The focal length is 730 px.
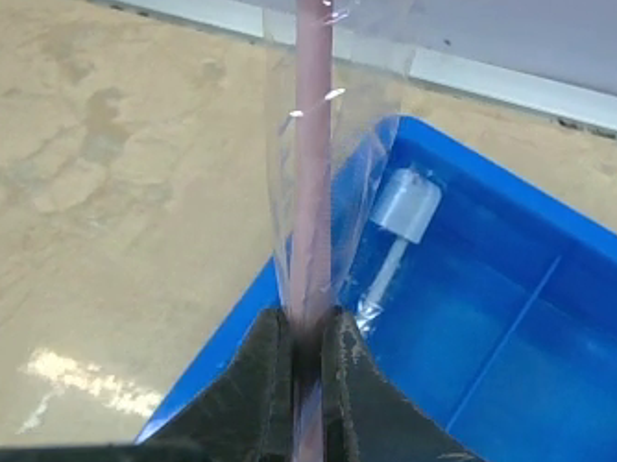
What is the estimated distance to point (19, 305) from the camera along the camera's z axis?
380mm

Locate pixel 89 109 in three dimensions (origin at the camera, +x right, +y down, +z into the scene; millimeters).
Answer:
(-125, -69, 418)

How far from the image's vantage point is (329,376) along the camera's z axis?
105mm

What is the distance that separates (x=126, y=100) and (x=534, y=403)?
10.77 inches

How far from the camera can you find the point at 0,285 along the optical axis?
385 mm

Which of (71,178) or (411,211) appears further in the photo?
(71,178)

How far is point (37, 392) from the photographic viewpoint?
1.192 feet

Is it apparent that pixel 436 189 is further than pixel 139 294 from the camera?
No

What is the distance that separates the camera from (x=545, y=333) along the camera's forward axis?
0.347 metres

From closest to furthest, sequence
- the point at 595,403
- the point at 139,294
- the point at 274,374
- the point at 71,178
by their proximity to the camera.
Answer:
the point at 274,374
the point at 595,403
the point at 139,294
the point at 71,178

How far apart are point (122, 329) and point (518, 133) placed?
0.232 meters

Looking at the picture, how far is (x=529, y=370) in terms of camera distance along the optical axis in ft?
1.121

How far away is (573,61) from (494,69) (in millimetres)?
43

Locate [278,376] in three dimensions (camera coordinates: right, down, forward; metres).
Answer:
(-0.004, 0.021, 0.105)

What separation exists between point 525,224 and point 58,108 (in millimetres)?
273

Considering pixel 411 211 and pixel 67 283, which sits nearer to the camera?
pixel 411 211

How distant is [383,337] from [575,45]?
18.8 cm

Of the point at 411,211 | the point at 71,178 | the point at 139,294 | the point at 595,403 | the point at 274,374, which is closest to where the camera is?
the point at 274,374

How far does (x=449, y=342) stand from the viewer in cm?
34.9

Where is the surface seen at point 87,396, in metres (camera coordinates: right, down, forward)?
(-0.110, 0.082, 0.361)

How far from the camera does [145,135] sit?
0.409 m

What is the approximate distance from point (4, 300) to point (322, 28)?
0.322 metres

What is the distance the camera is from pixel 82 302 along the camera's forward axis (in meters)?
0.378
